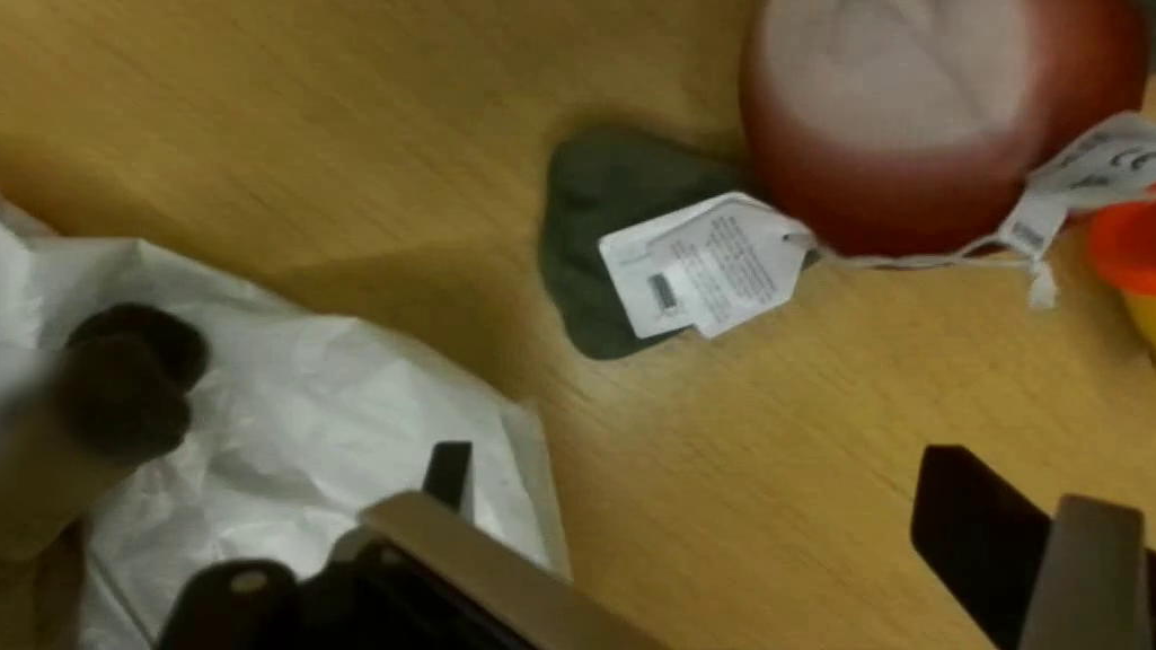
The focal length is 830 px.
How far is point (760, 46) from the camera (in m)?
0.210
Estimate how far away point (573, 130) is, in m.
0.229
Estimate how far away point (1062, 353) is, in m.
0.254
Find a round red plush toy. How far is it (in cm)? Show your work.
Position in the image: (871, 119)
Edge pixels: (742, 100), (1140, 100)
Span in pixels = 1140 - 742 = 398 px
Actual span ≈ 10.0 cm
Distance = focal length · actual span / span in pixels = 830 · 10.0 / 398 = 20.9 cm
